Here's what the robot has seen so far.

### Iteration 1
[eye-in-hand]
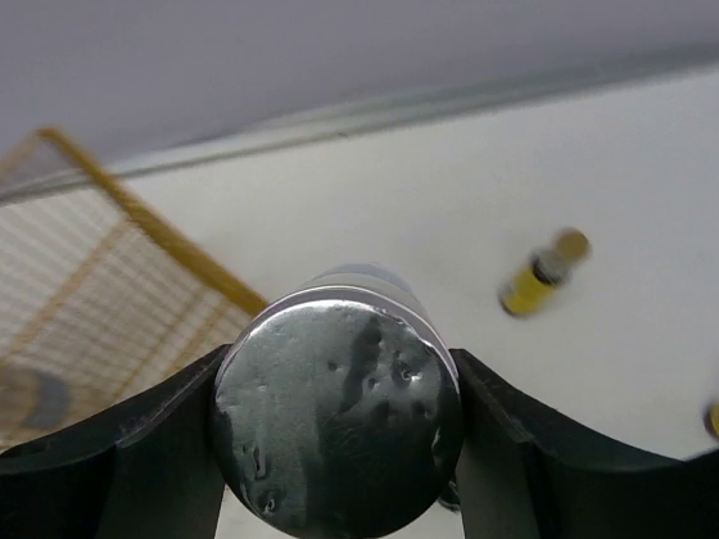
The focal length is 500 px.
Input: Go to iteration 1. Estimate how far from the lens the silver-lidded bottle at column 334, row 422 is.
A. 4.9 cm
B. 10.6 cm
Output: B

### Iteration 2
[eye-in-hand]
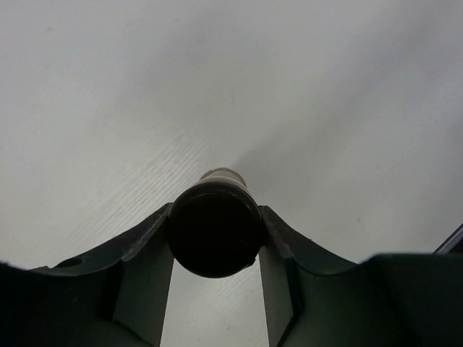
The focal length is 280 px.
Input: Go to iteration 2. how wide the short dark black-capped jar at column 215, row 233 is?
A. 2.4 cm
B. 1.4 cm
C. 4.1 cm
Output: C
